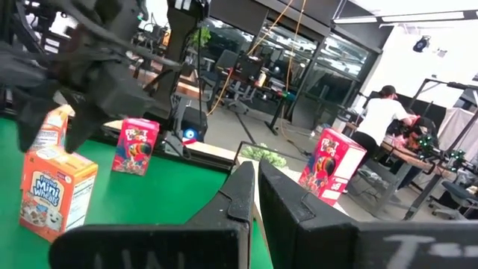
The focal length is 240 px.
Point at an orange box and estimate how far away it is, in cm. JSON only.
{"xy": [58, 175], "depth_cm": 30.9}
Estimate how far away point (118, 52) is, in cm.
28.4
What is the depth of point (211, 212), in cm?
6.4
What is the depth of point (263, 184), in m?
0.092
